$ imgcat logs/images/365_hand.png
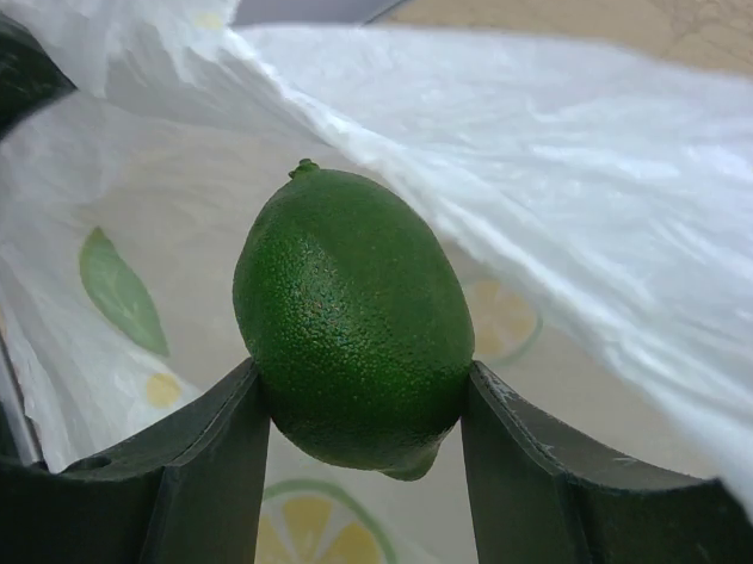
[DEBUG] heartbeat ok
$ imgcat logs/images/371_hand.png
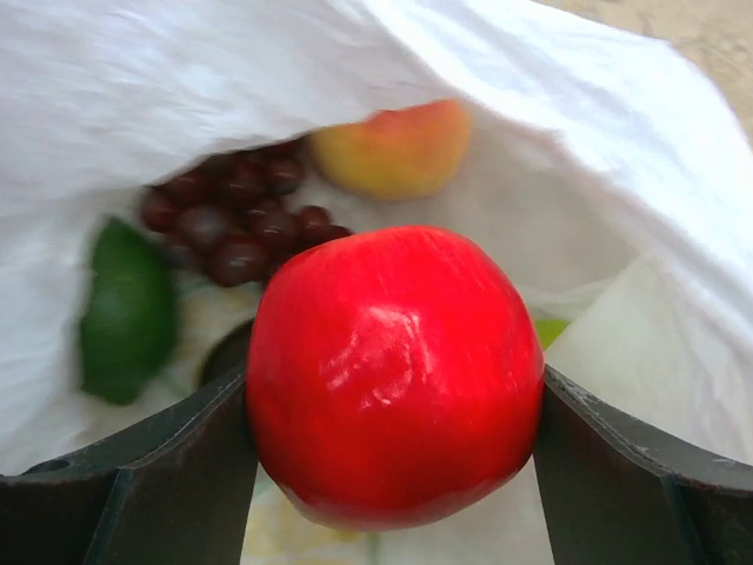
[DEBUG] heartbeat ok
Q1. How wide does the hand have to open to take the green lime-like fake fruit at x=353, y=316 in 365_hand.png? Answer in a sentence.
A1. The physical width of the green lime-like fake fruit at x=353, y=316 in 365_hand.png comes out to 6.3 cm.

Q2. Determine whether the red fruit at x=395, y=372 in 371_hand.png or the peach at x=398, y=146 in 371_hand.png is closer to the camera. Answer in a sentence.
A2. Looking at the red fruit at x=395, y=372 in 371_hand.png and the peach at x=398, y=146 in 371_hand.png, the camera sits closer to the red fruit.

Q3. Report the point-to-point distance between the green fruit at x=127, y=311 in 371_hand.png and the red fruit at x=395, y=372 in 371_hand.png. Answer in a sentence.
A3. Measured in 3D, the distance from the green fruit at x=127, y=311 in 371_hand.png to the red fruit at x=395, y=372 in 371_hand.png is 17.3 cm.

